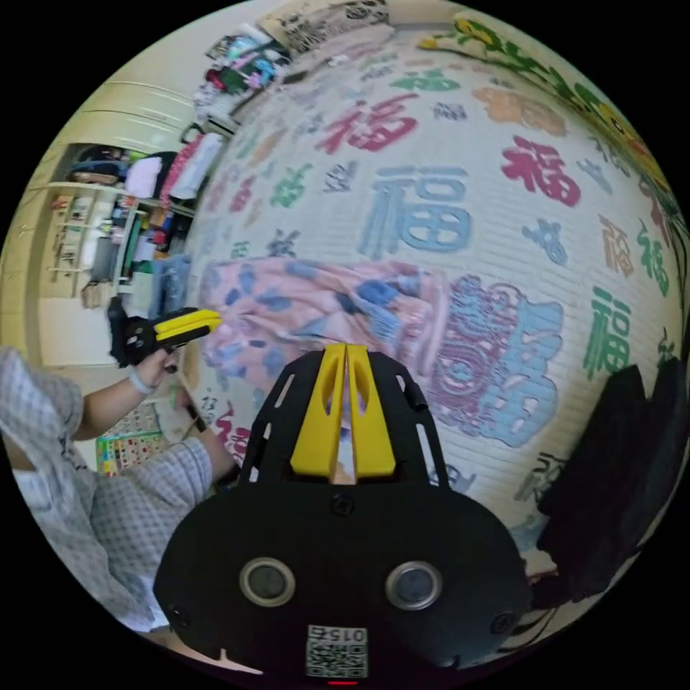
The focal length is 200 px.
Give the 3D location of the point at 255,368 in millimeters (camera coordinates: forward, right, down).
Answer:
(326, -159, 32)

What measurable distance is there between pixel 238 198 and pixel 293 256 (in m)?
0.348

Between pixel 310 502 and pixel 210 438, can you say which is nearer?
pixel 310 502

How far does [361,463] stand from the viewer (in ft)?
0.198

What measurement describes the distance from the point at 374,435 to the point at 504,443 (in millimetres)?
182

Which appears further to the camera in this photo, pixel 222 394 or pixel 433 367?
pixel 222 394

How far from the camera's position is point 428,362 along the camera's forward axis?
192 mm

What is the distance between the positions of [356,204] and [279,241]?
0.144m

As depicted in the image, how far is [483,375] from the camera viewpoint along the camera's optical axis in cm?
16.6

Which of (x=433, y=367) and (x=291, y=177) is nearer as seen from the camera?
(x=433, y=367)

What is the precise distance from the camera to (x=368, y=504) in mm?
45

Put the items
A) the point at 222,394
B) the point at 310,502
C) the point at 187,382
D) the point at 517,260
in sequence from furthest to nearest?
the point at 187,382, the point at 222,394, the point at 517,260, the point at 310,502

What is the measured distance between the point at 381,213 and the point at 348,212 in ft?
0.154

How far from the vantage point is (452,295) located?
0.178m

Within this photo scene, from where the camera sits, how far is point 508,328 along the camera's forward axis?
0.153 meters

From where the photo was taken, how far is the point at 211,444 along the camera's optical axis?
1.326 feet

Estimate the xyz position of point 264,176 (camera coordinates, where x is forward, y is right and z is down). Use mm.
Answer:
(339, -191, -397)

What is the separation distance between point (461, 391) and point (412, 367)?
0.182 feet

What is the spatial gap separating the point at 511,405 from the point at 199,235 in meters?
0.923

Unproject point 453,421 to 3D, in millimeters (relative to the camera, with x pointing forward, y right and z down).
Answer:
(180, 106, 72)

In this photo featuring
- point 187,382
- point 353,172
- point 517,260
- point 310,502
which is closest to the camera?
point 310,502

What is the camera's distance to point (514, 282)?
0.484ft

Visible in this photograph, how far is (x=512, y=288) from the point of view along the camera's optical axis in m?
0.149
